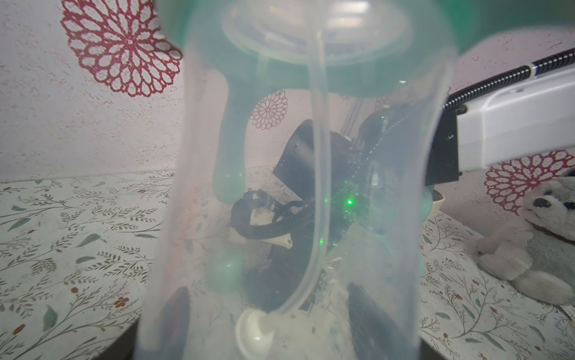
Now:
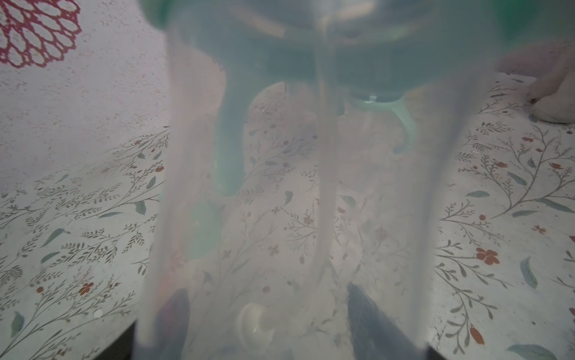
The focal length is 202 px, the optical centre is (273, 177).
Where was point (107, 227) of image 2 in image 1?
[143, 248]
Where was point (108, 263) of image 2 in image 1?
[144, 283]
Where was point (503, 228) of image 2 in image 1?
[458, 348]
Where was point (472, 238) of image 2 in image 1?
[438, 350]
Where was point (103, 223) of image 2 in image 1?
[139, 243]
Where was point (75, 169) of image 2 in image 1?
[111, 179]
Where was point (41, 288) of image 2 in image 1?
[76, 289]
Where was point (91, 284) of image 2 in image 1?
[126, 300]
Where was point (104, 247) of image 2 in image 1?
[140, 267]
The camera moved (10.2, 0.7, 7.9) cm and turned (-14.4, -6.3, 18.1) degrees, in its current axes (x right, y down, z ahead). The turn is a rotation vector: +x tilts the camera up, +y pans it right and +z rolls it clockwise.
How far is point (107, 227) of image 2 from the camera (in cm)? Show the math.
Match in image 1: (143, 248)
Lens distortion: small
Corrected for the turn = (143, 248) rotated by (14.4, 6.3, -18.1) degrees = (197, 222)
Disparity in x = 197 - 107 = 90 px
Pixels from centre = 197 - 273 = -76 px
Depth = (focal length × move right - pixels from centre × move ahead) / disparity = (202 × 10.2 - (-76) × 7.9) / 90 = (2060.4 - (-600.4)) / 90 = 2660.8 / 90 = 29.6 cm
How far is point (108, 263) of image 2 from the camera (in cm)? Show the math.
Match in image 1: (144, 283)
Lens distortion: small, but non-square pixels can throw off triangulation
Estimated depth ≈ 25.9 cm
